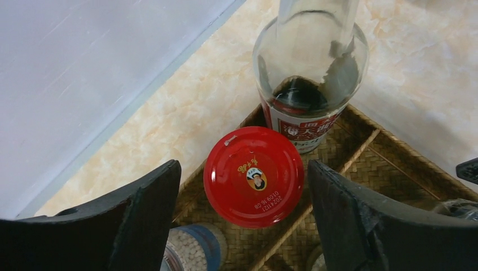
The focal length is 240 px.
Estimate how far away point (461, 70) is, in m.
0.288
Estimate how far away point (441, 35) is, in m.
0.302
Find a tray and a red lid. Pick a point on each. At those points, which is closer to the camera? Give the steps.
Tray: at (361, 149), depth ≈ 22.3 cm
Red lid: at (254, 167), depth ≈ 15.5 cm
Compare the depths: 15.5 < 22.3
Closer to the camera: red lid
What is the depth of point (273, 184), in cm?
15.1
